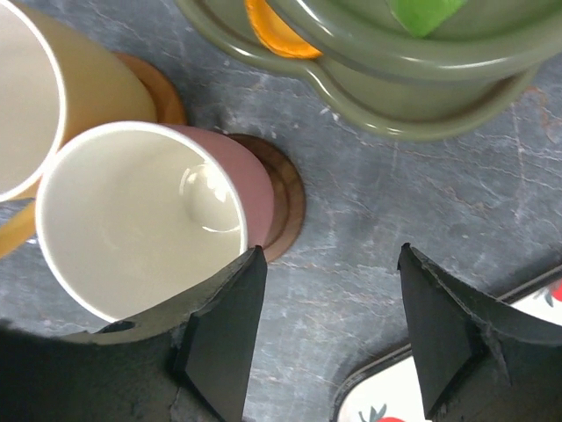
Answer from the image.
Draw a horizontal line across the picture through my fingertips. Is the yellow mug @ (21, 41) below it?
No.
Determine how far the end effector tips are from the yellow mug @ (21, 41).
From the end effector fingertips to the yellow mug @ (21, 41) it is 17.3 cm.
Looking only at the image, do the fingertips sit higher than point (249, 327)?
Yes.
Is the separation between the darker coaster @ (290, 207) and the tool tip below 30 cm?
Yes.
